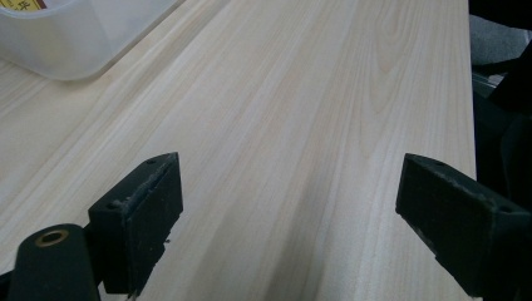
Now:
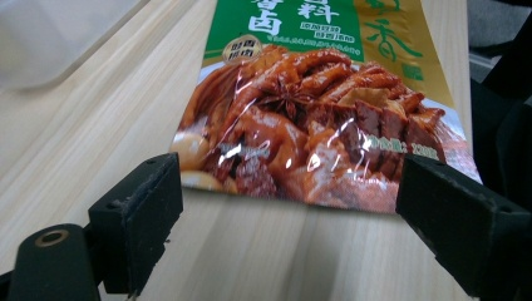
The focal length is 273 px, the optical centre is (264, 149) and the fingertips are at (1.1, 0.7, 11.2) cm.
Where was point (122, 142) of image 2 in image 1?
[155, 133]
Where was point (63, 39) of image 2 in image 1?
[105, 37]
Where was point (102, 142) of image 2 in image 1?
[136, 133]
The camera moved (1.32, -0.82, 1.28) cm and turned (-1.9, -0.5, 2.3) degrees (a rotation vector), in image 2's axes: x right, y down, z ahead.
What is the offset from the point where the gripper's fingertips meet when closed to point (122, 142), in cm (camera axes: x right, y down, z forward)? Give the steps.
Match in image 1: (155, 133)
Lens distortion: small
Corrected for the turn = (155, 133) rotated by (1.9, 0.5, -2.3) degrees = (157, 128)
Disparity in x = 157 - 122 = 35 px
Pixels from centre = 157 - 264 = -107 px
Depth = (focal length * move right - pixels from centre * move ahead) / disparity = (273 * 1.32 - (-107) * 1.28) / 35 = (360.36 - (-136.96)) / 35 = 497.32 / 35 = 14.2 cm
Right of the camera = (x - centre x) * depth / focal length = (122 - 264) * 14.2 / 273 = -7.4 cm
Down from the camera = (y - centre y) * depth / focal length = (142 - 149) * 14.2 / 273 = -0.4 cm
Offset = (right, down, depth) - fingertips = (-7.4, -0.4, 14.2) - (1.1, 0.7, 11.2) = (-8.5, -1.1, 3.0) cm
If I closed now, would that point be between the fingertips? no
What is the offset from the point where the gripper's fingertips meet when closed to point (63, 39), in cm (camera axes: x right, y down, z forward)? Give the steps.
Match in image 1: (105, 37)
Lens distortion: small
Corrected for the turn = (105, 37) rotated by (1.9, 0.5, -2.3) degrees = (101, 33)
Disparity in x = 101 - 63 = 38 px
Pixels from centre = 101 - 264 = -163 px
Depth = (focal length * move right - pixels from centre * move ahead) / disparity = (273 * 1.32 - (-163) * 1.28) / 38 = (360.36 - (-208.64)) / 38 = 569 / 38 = 15.0 cm
Right of the camera ~ -11.2 cm
Down from the camera ~ -6.2 cm
Offset = (right, down, depth) - fingertips = (-11.2, -6.2, 15.0) - (1.1, 0.7, 11.2) = (-12.3, -6.9, 3.8) cm
If I closed now, would that point be between the fingertips? no
